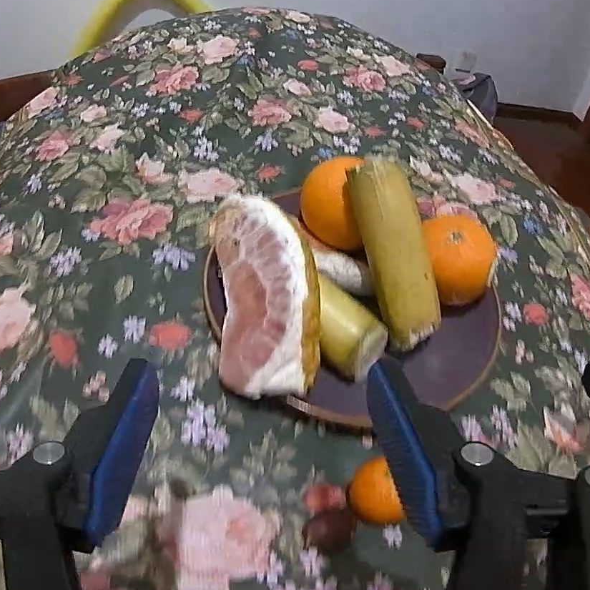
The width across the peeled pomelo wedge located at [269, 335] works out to 50 mm.
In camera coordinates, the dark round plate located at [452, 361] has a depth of 244 mm.
